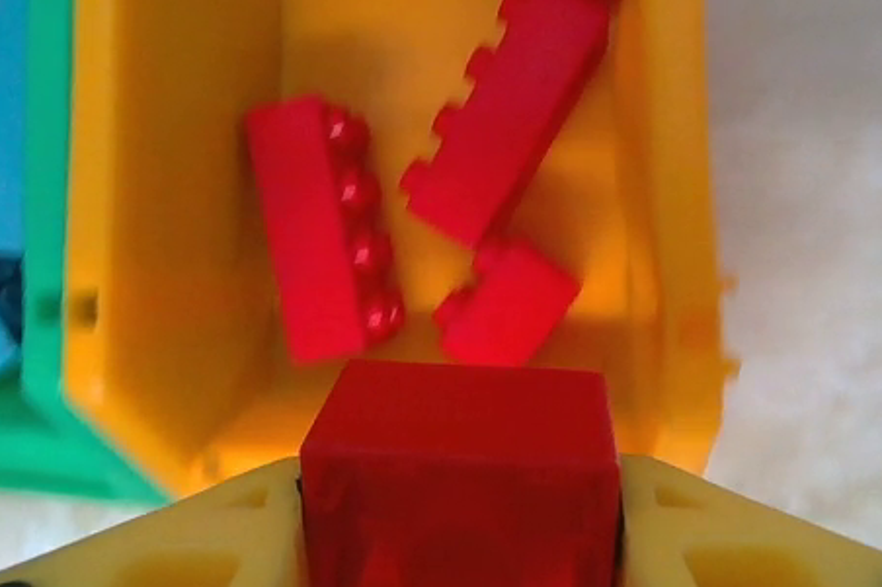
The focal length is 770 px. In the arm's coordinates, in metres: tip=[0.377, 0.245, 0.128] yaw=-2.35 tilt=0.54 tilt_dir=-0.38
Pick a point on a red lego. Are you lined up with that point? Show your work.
Red lego: pixel (459, 506)
Where the gripper would land: (464, 501)
Offset right in the image: about 0.004 m
Offset up in the image: about 0.005 m
Image right, in the arm's axes = (cos(yaw), sin(yaw)) = (cos(-2.35), sin(-2.35)) = (-0.703, -0.711)
Image up, in the arm's axes = (-sin(yaw), cos(yaw)) = (0.711, -0.703)
Move = offset right * image right + offset up * image up = 0.004 * (-0.703, -0.711) + 0.005 * (0.711, -0.703) = (0.001, -0.006) m
Goal = tip + move = (0.377, 0.245) + (0.001, -0.006) = (0.378, 0.239) m
Distance to move = sqrt(0.001^2 + (-0.006)^2) = 0.006 m
Lined up (within 0.02 m)? 0.006 < 0.02, so yes
